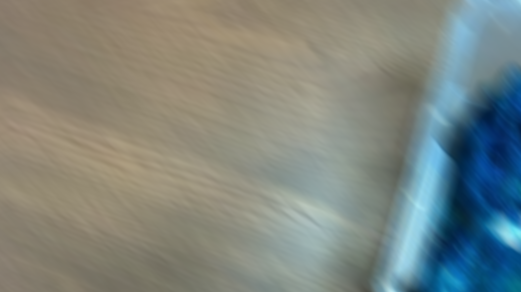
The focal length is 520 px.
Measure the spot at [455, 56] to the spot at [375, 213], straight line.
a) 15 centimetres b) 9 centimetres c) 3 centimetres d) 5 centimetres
a
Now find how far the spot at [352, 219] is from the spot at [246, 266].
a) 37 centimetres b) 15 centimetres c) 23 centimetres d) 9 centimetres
d
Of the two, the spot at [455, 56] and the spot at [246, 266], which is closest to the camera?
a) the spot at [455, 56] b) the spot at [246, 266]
a
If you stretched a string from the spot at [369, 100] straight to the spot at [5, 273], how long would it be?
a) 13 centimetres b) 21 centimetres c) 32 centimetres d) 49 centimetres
c
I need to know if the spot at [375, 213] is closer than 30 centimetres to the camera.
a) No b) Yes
a
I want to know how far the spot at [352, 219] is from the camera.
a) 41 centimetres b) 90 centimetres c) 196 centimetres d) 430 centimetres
a
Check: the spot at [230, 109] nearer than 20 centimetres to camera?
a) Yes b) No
b
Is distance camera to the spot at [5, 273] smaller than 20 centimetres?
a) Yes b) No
b
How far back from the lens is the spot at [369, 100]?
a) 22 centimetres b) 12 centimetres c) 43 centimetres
c
